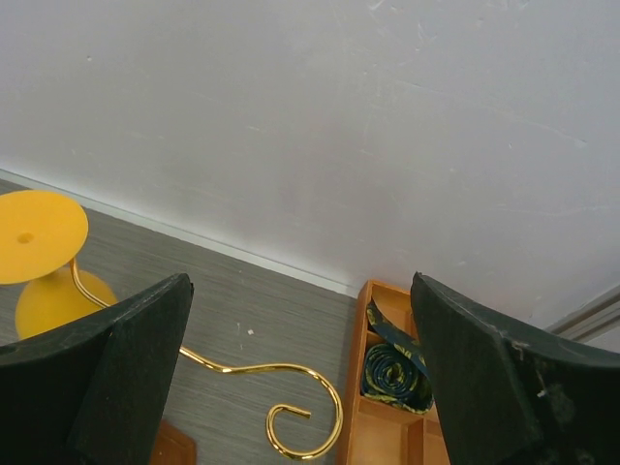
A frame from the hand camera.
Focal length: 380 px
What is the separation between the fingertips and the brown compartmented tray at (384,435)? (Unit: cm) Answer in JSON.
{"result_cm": 40.3}

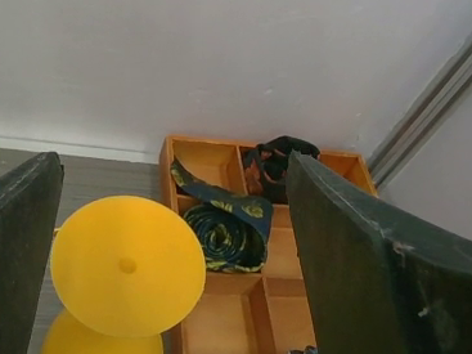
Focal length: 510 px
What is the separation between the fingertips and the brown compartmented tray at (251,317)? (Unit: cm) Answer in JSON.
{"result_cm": 42.4}

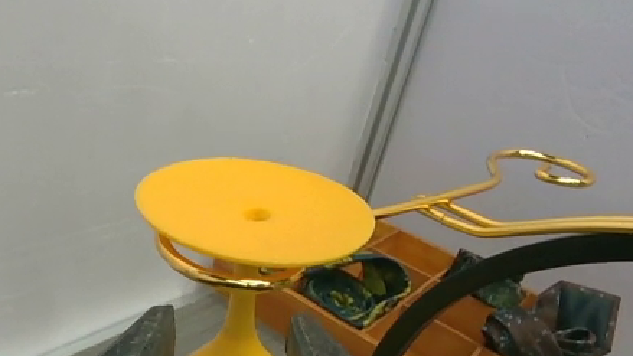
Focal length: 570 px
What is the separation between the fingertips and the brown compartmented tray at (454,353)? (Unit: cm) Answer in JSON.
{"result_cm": 44.6}

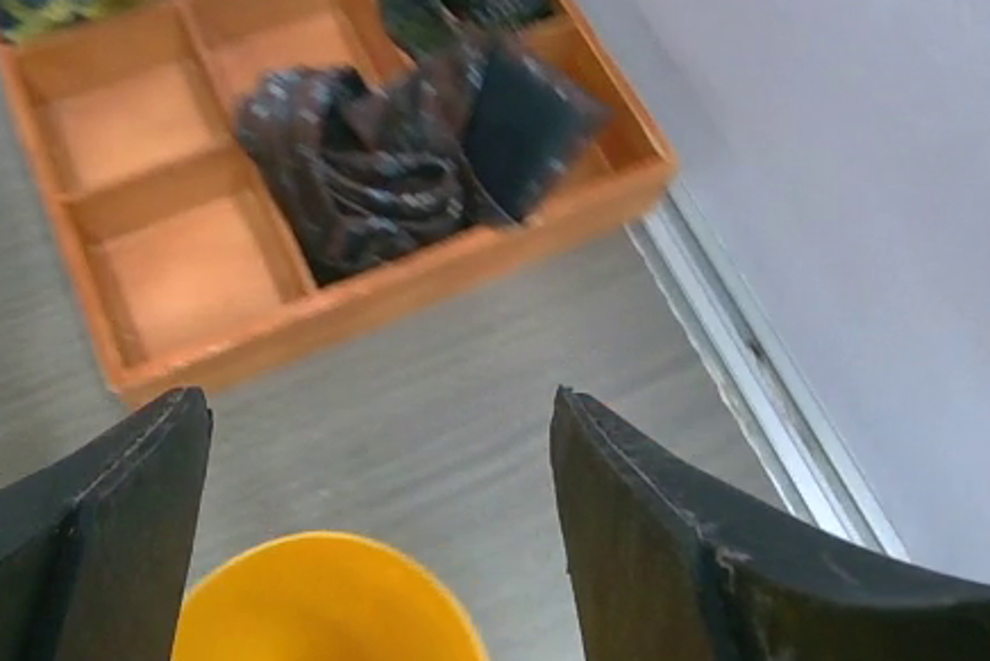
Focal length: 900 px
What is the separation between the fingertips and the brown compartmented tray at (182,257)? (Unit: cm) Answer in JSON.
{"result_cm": 28.6}

